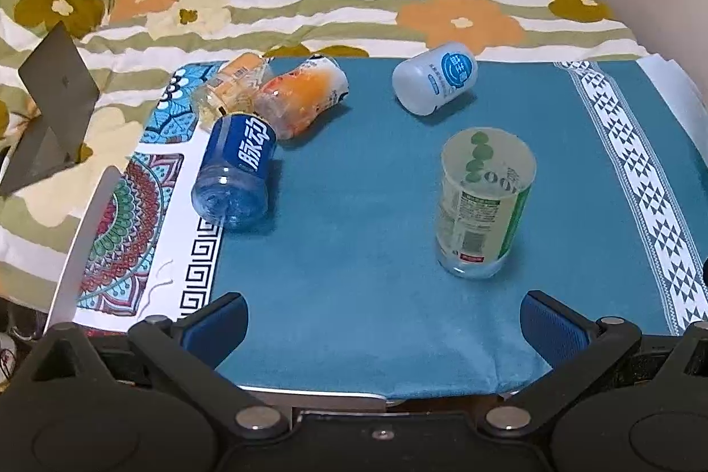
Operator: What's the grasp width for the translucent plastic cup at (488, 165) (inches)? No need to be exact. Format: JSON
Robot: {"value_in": 2}
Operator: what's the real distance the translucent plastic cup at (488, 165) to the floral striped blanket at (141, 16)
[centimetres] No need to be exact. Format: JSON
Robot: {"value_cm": 111}
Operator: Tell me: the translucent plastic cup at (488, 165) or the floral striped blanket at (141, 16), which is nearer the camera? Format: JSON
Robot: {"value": "translucent plastic cup"}
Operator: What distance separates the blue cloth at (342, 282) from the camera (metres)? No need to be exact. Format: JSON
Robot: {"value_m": 0.33}
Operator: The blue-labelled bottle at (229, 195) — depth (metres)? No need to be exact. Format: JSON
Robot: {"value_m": 0.32}
